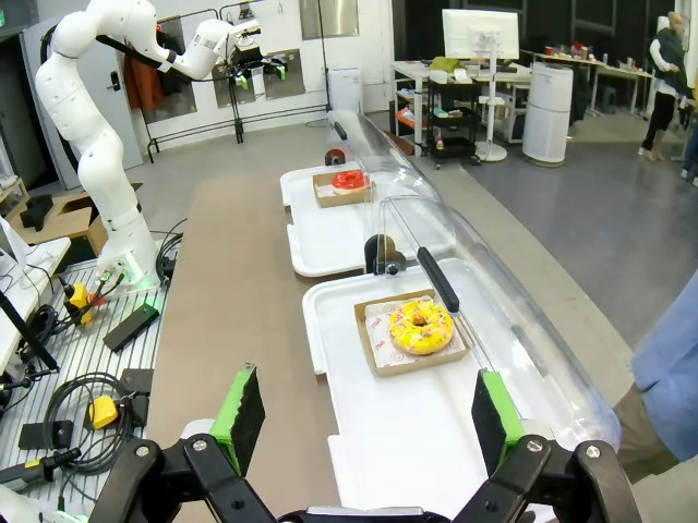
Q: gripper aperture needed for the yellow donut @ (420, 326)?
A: Around 9.1 centimetres, I'd say.
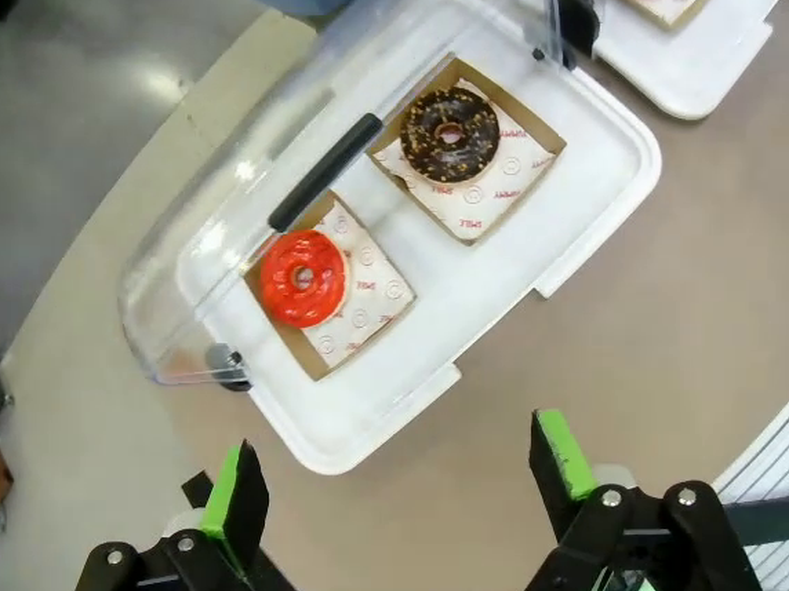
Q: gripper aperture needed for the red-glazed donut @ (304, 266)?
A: Around 7.7 centimetres, I'd say.
